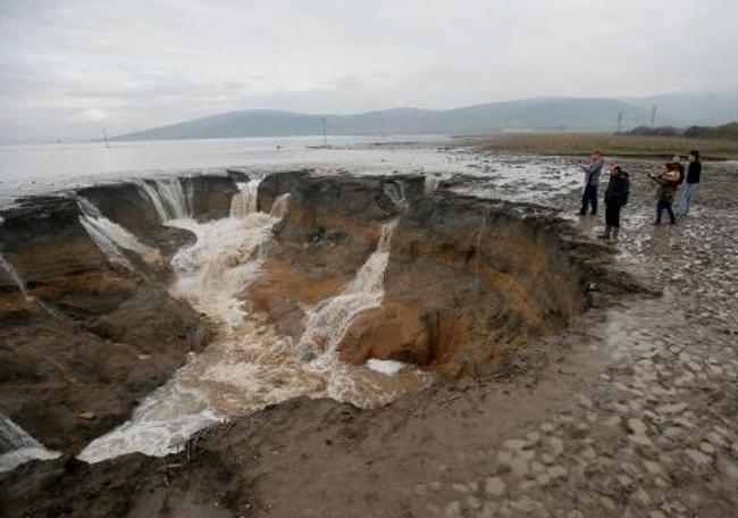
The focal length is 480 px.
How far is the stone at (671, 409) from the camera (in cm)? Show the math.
Edges: (655, 409), (686, 407)
True size ≈ 36.0 cm
Apparent size = √((686 − 655)² + (409 − 407)²) = 31 px
Depth = focal length × true size ÷ apparent size = 480 × 36.0 ÷ 31 = 557.4 cm
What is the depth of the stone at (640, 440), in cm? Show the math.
Edges: (628, 438), (651, 440)
True size ≈ 24.4 cm
Apparent size = √((651 − 628)² + (440 − 438)²) = 23 px
Depth = focal length × true size ÷ apparent size = 480 × 24.4 ÷ 23 = 509.2 cm
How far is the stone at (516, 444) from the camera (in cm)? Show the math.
Edges: (502, 444), (531, 444)
True size ≈ 30.2 cm
Apparent size = 531 − 502 = 29 px
Depth = focal length × true size ÷ apparent size = 480 × 30.2 ÷ 29 = 499.9 cm
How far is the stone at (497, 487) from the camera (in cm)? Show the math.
Edges: (484, 486), (506, 486)
True size ≈ 20.8 cm
Apparent size = 506 − 484 = 22 px
Depth = focal length × true size ÷ apparent size = 480 × 20.8 ÷ 22 = 453.8 cm
